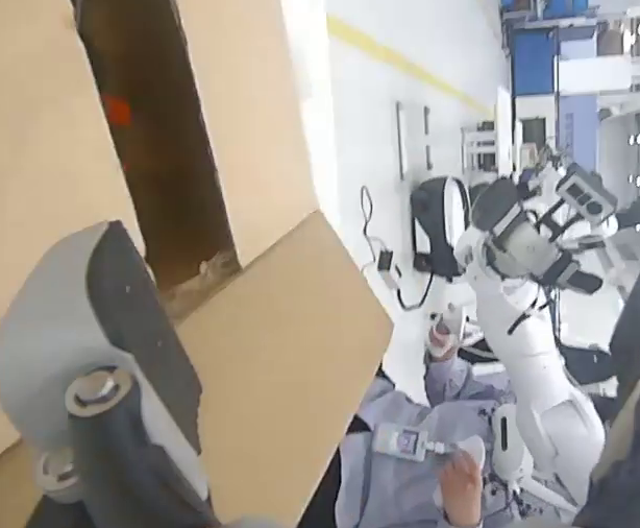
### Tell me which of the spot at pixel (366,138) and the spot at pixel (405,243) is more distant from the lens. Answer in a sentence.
The spot at pixel (405,243) lies farther out.

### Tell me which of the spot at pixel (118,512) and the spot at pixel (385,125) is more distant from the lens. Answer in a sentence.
The spot at pixel (385,125) lies farther out.

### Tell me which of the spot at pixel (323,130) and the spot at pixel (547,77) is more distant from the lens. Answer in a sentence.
The spot at pixel (547,77) lies farther out.

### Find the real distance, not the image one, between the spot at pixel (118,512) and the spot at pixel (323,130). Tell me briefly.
Close to 0.75 metres.

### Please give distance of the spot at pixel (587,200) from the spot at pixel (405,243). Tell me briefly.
Just about 2.84 metres.

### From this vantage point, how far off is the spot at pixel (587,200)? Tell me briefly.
Estimated at 0.51 metres.

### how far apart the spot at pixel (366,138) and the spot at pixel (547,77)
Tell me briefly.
Looks like 5.81 metres.

